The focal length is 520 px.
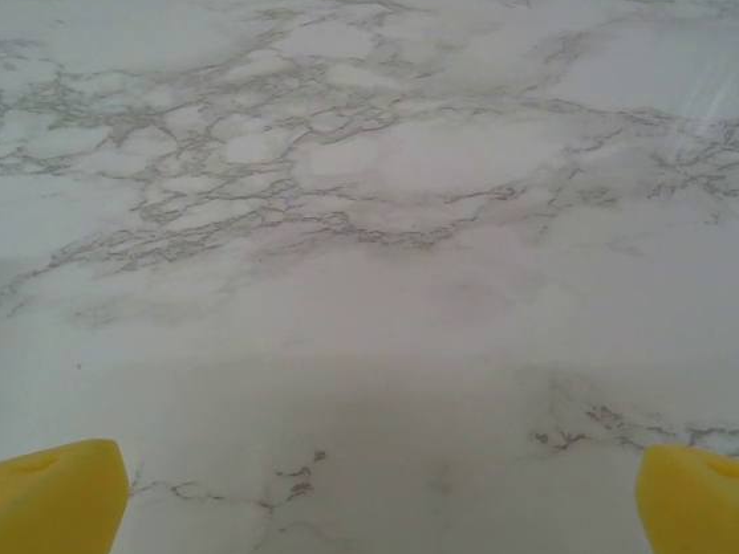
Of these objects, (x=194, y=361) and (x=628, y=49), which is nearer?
(x=194, y=361)

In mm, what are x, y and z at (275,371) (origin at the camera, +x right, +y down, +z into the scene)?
(-31, 31, 174)

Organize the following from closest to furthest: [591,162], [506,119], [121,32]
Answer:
[591,162], [506,119], [121,32]

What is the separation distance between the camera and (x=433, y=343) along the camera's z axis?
0.177 meters

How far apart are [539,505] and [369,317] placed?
3.12 inches

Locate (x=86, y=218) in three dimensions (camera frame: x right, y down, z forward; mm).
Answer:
(-120, -25, 221)

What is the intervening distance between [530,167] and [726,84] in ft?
0.419

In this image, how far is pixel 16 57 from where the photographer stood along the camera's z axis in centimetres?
30.5

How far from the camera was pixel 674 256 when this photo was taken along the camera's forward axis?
195 millimetres

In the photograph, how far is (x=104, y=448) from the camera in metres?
0.089

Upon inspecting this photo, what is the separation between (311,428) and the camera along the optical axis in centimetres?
16.1

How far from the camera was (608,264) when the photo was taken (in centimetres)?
19.5

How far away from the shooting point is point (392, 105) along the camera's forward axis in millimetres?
260

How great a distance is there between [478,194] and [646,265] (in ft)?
0.233

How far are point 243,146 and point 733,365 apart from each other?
0.214m

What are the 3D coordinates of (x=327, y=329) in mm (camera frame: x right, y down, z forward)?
(-15, 18, 183)

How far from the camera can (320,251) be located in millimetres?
205

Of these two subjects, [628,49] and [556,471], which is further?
[628,49]

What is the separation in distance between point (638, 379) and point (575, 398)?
0.074 feet

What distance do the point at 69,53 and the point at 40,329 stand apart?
0.652 feet

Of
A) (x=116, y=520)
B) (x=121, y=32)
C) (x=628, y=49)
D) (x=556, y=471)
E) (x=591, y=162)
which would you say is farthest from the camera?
(x=121, y=32)

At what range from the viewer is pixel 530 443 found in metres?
0.155
